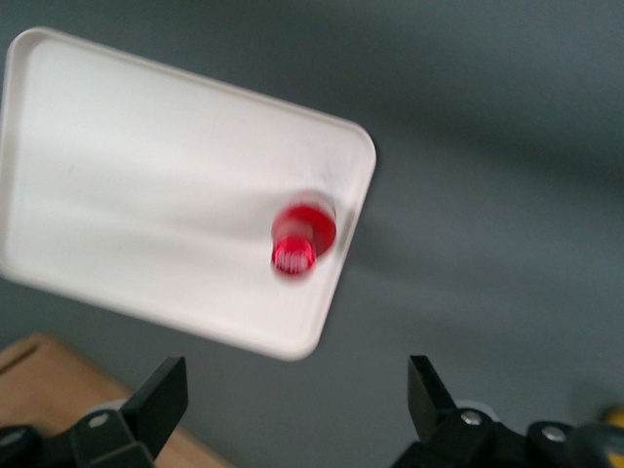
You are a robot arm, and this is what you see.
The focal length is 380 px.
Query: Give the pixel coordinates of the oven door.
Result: Can't see any oven door.
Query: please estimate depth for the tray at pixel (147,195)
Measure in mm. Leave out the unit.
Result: 405
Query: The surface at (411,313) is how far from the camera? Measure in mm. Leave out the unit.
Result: 429
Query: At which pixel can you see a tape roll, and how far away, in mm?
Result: Not visible.
